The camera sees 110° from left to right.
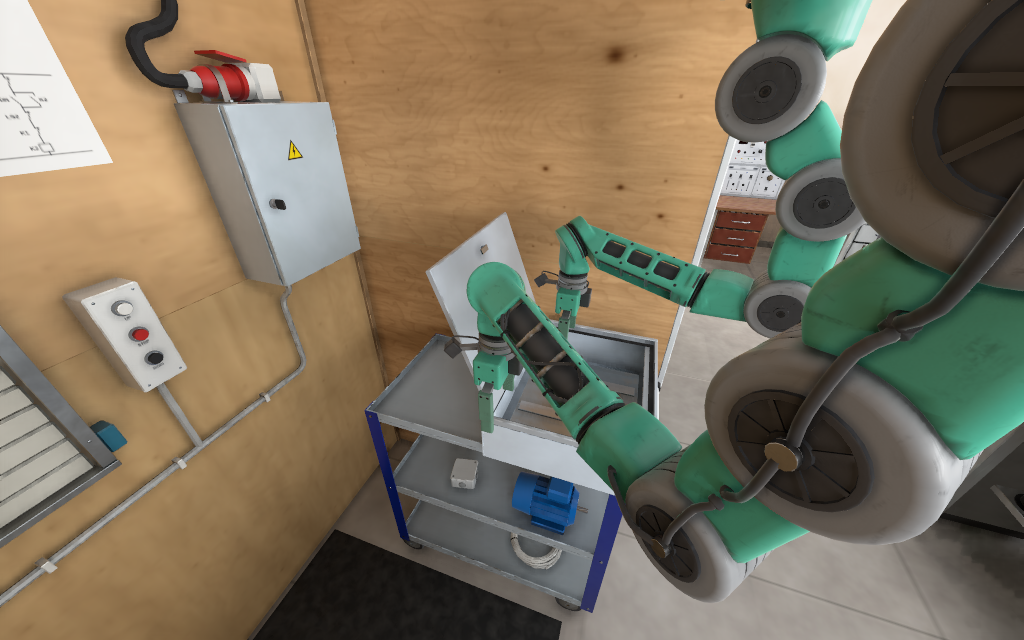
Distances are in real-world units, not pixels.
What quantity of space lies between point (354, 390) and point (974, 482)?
2445mm

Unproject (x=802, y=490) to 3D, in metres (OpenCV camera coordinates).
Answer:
(0.150, 0.088, 0.188)

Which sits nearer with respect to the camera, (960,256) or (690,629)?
(960,256)

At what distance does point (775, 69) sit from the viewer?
0.442 meters

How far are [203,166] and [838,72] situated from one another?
521.3cm

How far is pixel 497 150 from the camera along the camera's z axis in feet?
3.439

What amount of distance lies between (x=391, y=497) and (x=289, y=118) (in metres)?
1.178

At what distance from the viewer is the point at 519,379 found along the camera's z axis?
1141 millimetres

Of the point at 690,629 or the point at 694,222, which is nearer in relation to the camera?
the point at 694,222

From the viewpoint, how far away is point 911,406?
0.502 ft

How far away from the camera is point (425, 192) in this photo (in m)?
1.189

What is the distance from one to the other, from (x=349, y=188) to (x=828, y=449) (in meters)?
1.418

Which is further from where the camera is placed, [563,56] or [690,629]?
[690,629]

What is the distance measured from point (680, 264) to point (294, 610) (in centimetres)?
171.4

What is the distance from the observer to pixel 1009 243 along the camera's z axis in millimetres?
105

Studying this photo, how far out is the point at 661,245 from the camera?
3.389 feet

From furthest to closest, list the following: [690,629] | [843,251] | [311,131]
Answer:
[843,251]
[690,629]
[311,131]

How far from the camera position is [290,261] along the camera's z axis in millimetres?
967

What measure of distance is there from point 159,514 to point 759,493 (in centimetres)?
130.4

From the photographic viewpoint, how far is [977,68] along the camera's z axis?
0.107 metres

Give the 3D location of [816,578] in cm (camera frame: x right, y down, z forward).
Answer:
(119.1, 101.1, 142.2)

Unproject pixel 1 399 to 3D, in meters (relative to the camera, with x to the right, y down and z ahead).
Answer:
(-0.864, 0.135, 0.616)

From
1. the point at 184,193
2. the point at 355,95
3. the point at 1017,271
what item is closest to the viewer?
the point at 1017,271
